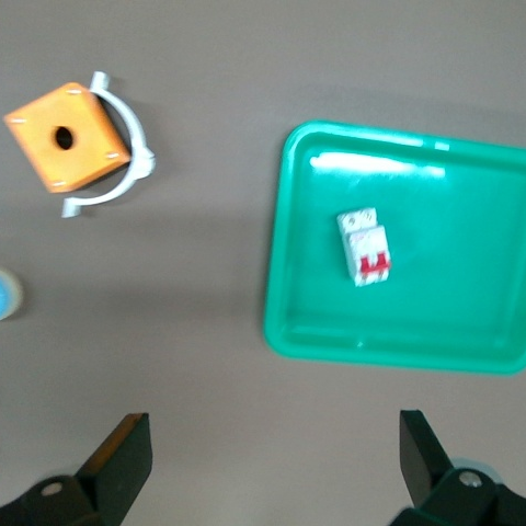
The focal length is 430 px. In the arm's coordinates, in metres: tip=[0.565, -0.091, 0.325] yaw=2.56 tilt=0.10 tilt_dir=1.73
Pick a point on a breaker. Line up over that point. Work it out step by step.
Breaker: pixel (365, 248)
Going straight down, the gripper lands at: (272, 268)
Offset right in the image ≈ 0.095 m
Offset up in the image ≈ 0.025 m
Image right, in the arm's axes = (cos(yaw), sin(yaw)) = (cos(2.56), sin(2.56)) = (-0.836, 0.549)
Image up, in the arm's axes = (-sin(yaw), cos(yaw)) = (-0.549, -0.836)
Move = offset right * image right + offset up * image up = 0.095 * (-0.836, 0.549) + 0.025 * (-0.549, -0.836) = (-0.093, 0.031) m
Goal = tip + move = (0.565, -0.091) + (-0.093, 0.031) = (0.472, -0.060) m
Distance to move = sqrt((-0.093)^2 + 0.031^2) = 0.098 m
Lined up before moving (within 0.02 m)? 0.098 >= 0.02, so no
